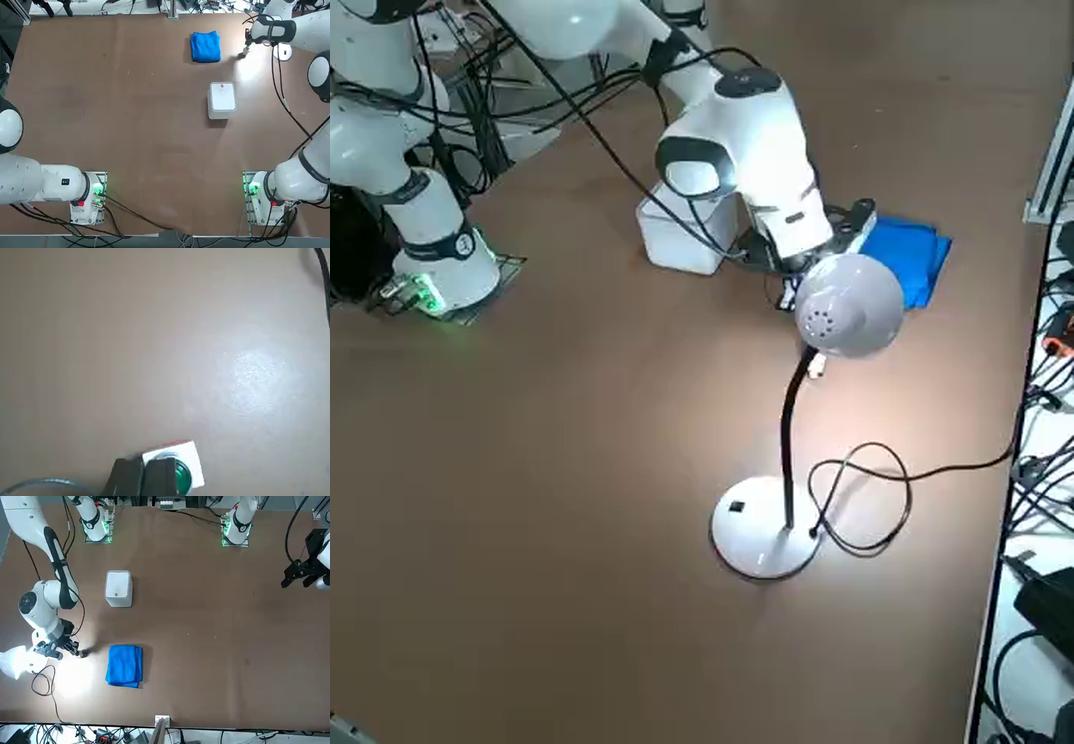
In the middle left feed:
**Point (x=178, y=259) is how far from the camera? Report lengths in cm. Answer in JSON.**
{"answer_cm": 26.7}

**What's the distance to point (x=296, y=464) from the camera position? Report lengths in cm. Answer in JSON.**
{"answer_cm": 24.0}

**In three-dimensional space, how far apart are point (x=119, y=320) and point (x=178, y=259)? Report lengths in cm. Answer in JSON.**
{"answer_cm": 7.5}

